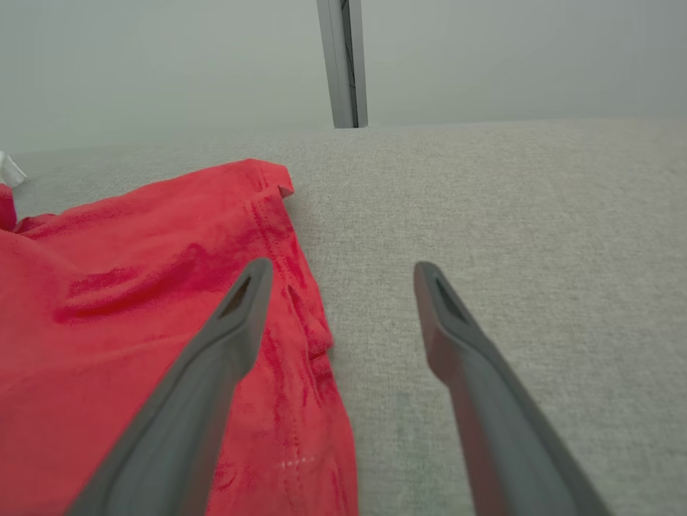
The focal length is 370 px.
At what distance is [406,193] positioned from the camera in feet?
0.805

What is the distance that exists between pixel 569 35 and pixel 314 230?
0.537 meters

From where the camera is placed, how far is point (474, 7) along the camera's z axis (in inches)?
19.69

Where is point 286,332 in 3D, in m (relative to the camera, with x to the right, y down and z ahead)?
(-0.024, 0.032, 0.155)

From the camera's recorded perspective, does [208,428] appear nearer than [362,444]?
Yes

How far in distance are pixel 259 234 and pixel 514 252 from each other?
136mm

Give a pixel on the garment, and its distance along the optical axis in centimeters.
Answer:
(60, 285), 20.3 centimeters

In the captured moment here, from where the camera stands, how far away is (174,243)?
0.208 m

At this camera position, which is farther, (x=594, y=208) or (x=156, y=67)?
(x=156, y=67)

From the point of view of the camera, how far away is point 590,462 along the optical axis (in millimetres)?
119

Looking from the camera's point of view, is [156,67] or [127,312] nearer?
[127,312]

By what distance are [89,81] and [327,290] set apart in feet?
2.470

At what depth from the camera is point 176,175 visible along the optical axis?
307 mm

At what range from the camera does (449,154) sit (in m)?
0.287

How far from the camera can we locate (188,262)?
7.55 inches

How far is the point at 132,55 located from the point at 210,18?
17.0 centimetres

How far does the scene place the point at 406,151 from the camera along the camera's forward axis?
301 mm

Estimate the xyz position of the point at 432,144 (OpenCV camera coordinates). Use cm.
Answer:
(7.6, -9.8, 31.0)
